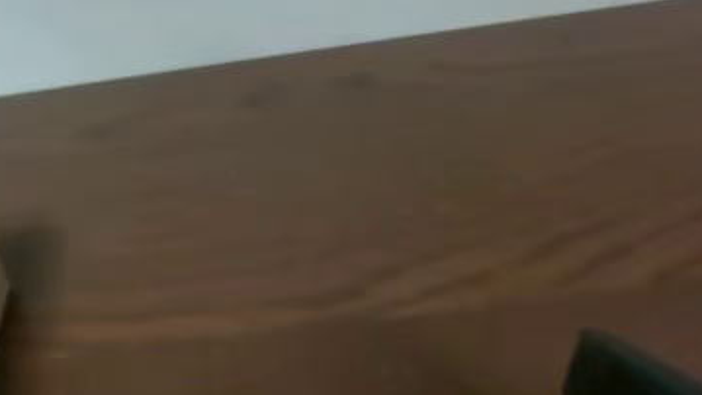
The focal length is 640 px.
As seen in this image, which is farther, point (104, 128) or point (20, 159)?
point (104, 128)

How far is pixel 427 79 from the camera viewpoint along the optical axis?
1.793 ft

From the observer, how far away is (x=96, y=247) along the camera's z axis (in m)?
0.39

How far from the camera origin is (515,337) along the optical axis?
1.054ft

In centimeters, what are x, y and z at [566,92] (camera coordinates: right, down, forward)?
(16.2, -8.1, 51.1)

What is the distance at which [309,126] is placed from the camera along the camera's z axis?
49.4 centimetres

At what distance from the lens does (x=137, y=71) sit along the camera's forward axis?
1.938 ft

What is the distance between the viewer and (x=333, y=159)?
0.46 metres

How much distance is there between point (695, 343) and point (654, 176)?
5.21 inches

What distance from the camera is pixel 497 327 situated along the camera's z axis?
326 millimetres

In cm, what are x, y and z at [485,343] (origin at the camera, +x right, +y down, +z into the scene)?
(6.1, 6.8, 31.8)

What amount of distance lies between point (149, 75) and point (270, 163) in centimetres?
21.9

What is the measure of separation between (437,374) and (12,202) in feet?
1.05

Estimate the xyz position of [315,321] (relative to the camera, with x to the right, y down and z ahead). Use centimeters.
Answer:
(-1.9, 6.3, 33.2)

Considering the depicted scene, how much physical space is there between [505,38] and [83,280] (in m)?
0.43

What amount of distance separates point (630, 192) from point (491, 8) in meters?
0.28

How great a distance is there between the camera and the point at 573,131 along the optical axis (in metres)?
0.47

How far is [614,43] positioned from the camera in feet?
1.89

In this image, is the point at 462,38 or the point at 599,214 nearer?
the point at 599,214

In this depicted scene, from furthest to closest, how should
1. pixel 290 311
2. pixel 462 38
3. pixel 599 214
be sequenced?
1. pixel 462 38
2. pixel 599 214
3. pixel 290 311

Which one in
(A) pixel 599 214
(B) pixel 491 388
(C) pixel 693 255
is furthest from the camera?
(A) pixel 599 214

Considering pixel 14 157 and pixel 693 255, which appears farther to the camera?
pixel 14 157

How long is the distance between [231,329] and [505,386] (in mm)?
132
